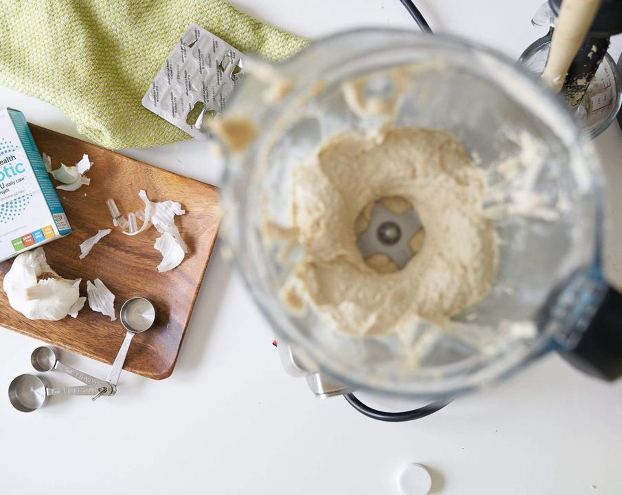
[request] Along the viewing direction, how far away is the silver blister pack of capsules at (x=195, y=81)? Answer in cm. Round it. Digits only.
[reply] 76
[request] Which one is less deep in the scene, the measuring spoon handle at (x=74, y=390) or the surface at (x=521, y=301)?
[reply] surface at (x=521, y=301)
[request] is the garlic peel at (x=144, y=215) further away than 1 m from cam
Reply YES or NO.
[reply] NO
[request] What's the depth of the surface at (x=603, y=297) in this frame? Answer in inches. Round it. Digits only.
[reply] 22
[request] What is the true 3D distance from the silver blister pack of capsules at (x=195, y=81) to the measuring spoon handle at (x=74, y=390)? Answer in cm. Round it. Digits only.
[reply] 31
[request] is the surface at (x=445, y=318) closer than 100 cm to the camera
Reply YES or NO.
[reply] YES
